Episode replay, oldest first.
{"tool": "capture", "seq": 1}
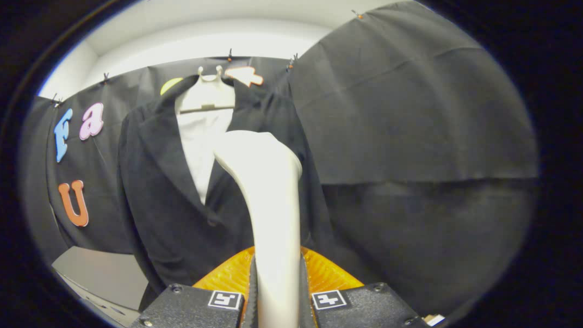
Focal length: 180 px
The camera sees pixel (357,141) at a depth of 21 inches.
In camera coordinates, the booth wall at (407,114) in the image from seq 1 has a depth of 14 inches.
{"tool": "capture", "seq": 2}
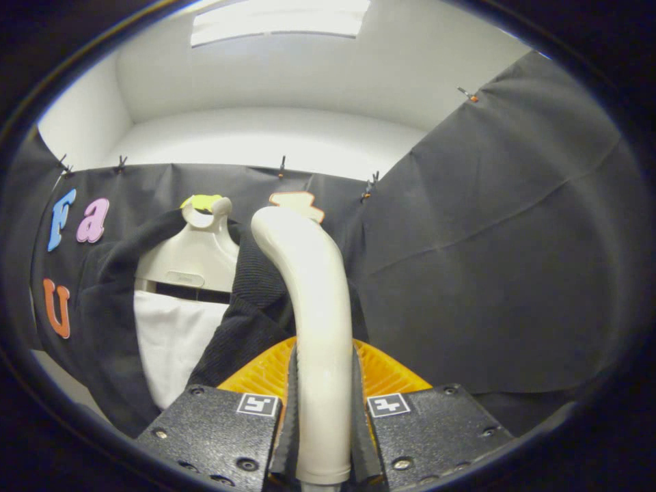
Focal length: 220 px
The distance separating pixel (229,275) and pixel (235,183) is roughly 26 inches.
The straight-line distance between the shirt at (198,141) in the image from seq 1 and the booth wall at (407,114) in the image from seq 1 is 19 inches.
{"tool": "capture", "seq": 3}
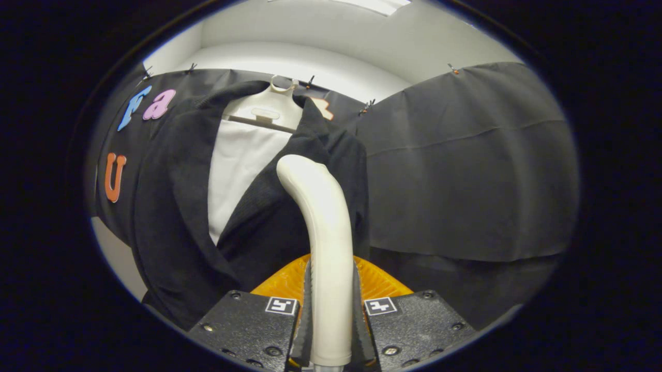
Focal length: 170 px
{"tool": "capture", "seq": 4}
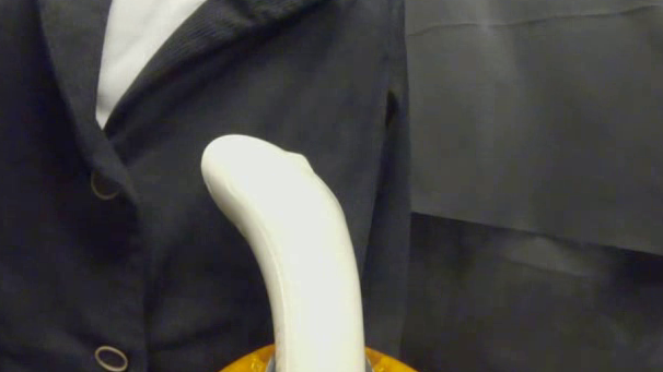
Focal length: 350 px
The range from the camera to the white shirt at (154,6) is 7 inches.
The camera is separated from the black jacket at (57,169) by 6 inches.
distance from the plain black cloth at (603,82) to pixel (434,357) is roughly 21 inches
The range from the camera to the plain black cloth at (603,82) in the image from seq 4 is 13 inches.
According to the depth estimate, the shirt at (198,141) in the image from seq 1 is 12 inches from the camera.
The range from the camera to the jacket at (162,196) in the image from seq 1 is 9 inches.
